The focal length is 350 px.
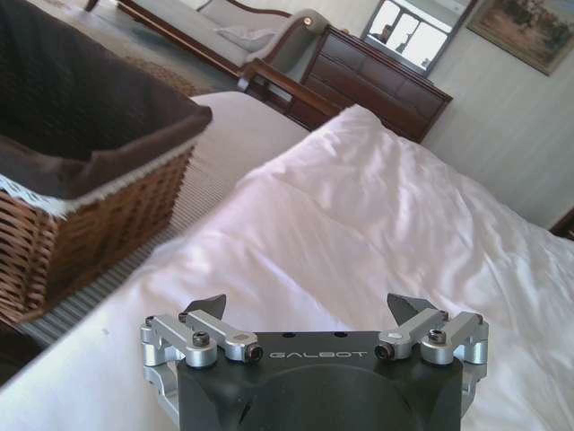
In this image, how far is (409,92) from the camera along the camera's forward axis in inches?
109.23

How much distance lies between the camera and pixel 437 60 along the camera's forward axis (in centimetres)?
300.7

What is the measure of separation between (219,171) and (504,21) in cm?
310.1

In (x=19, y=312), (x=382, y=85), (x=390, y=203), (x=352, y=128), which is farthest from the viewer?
(x=382, y=85)

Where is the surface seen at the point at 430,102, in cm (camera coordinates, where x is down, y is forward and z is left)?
(-91.9, 276.1, -111.2)

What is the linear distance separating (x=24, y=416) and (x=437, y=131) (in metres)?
3.559

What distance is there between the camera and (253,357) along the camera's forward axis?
0.121 m

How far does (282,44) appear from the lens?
2.647 metres

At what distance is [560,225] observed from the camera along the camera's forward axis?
317.2cm

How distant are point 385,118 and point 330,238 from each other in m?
2.685

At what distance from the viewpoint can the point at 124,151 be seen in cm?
34.5

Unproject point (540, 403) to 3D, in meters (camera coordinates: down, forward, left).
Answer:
(0.207, 0.395, -0.284)

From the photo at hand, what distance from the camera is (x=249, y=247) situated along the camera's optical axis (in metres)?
0.338

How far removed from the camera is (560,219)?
3.214 m

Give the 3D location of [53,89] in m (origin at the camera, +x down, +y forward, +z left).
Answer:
(-0.210, 0.565, 0.379)

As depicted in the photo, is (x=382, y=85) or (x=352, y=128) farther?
(x=382, y=85)

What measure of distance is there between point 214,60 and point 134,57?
601 millimetres

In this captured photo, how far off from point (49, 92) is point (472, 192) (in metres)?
1.309

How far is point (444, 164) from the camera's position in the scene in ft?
4.786

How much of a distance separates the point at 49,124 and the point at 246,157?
19.93 inches

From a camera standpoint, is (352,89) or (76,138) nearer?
(76,138)

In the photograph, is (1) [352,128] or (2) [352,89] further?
(2) [352,89]

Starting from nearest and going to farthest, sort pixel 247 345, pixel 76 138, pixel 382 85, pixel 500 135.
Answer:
pixel 247 345
pixel 76 138
pixel 382 85
pixel 500 135
